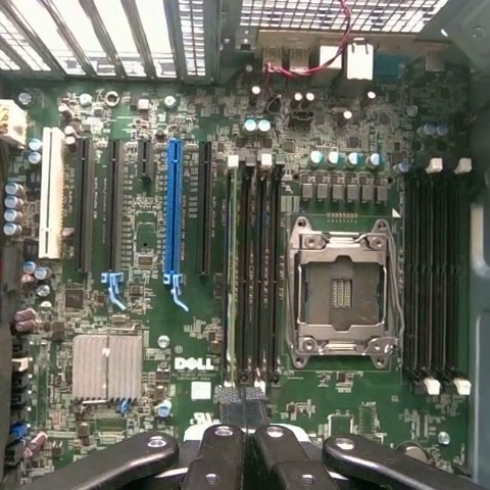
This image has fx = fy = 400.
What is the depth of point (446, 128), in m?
0.275
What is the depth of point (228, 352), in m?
0.268
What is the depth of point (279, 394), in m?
0.274
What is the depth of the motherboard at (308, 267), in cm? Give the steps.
True size ≈ 30.4 cm
Endpoints: (22, 274), (466, 264)
Apparent size = √((466 − 22)² + (274 − 264)²) = 444 px
Distance = focal length × true size ÷ apparent size = 400 × 30.4 ÷ 444 = 27.4 cm
